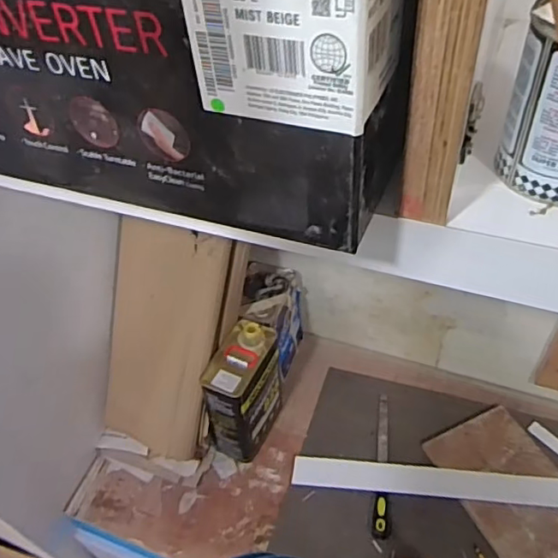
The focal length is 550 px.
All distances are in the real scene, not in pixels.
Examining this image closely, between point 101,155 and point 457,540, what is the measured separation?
3.052 feet

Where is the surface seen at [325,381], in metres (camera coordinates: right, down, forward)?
(0.108, 0.237, 1.278)

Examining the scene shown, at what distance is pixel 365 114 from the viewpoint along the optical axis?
0.354m

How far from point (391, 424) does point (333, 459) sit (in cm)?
15.0

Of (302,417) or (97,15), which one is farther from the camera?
(302,417)

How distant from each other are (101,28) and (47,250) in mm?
602

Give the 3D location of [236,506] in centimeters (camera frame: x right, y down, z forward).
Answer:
(-8.5, 45.3, 110.2)

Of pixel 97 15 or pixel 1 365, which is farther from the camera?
pixel 1 365

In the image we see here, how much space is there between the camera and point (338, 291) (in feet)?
4.050

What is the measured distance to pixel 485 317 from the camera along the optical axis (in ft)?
3.635

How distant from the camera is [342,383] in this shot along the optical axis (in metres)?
1.275

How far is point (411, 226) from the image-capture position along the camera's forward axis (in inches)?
18.49

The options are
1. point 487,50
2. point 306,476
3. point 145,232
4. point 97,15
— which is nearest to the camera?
point 97,15

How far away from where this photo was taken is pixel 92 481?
115.5 centimetres

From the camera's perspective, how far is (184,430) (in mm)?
1070

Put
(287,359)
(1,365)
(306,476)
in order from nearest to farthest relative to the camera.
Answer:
(1,365)
(306,476)
(287,359)

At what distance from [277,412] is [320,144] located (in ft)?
3.081

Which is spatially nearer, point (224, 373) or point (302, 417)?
point (224, 373)

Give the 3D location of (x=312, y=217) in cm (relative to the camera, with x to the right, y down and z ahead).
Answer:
(2.5, -4.6, 41.5)

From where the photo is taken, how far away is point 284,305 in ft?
3.792

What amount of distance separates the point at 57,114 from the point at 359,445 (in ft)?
3.037

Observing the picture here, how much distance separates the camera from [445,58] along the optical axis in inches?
13.70

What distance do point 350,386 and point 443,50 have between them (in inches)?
39.55
